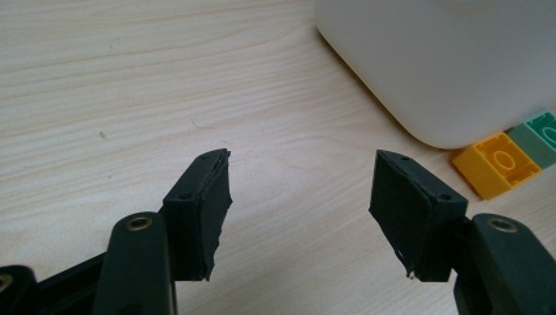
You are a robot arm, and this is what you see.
Kindly provide the distance between the orange brick at (496,163) and point (147,53). Give it in mm.
Approximately 241mm.
With point (45,256) as zero, what's the depth of the orange brick at (496,163)? Give it in mm.
About 43mm further away.
If I drew a straight line from point (306,59) to point (201,201), how long would it be? Give it in mm.
Estimated: 185mm.
What's the depth of point (335,267) in this frame? Give it in mm.
Around 144mm.
Point (306,59): more than 90mm from the lens or not?
Yes
Give me the depth of point (424,137). Give it in mm.
The depth is 182mm.
